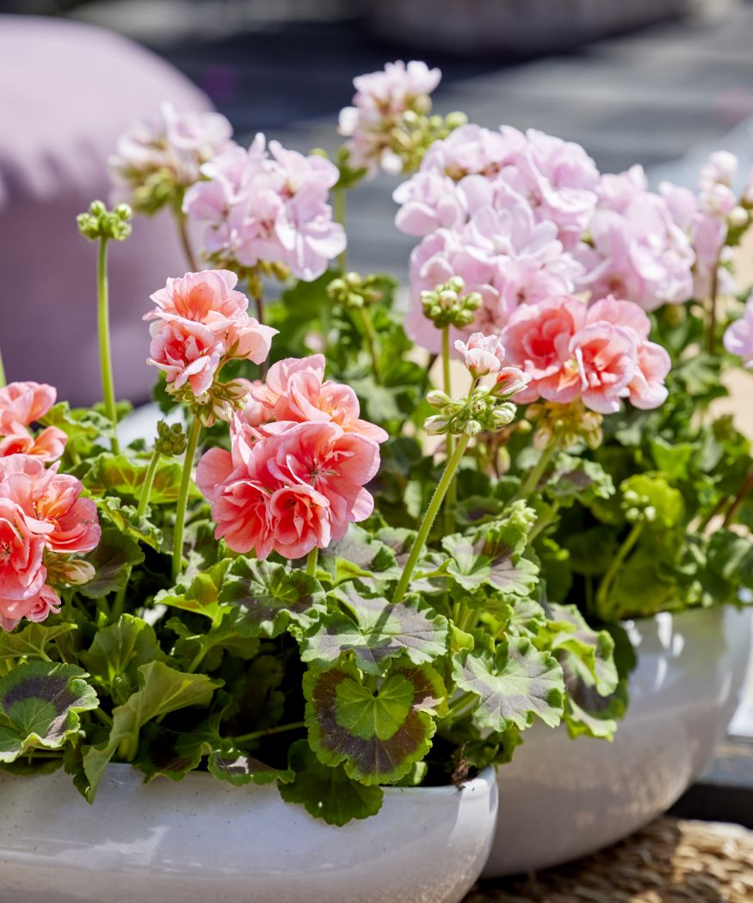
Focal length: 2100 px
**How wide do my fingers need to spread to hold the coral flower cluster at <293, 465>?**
For the coral flower cluster at <293, 465>, the width is 0.3 feet.

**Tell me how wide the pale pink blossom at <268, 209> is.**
The physical width of the pale pink blossom at <268, 209> comes out to 0.3 feet.

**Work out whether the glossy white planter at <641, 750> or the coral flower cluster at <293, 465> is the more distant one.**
Of the glossy white planter at <641, 750> and the coral flower cluster at <293, 465>, the one with the larger depth is the glossy white planter.

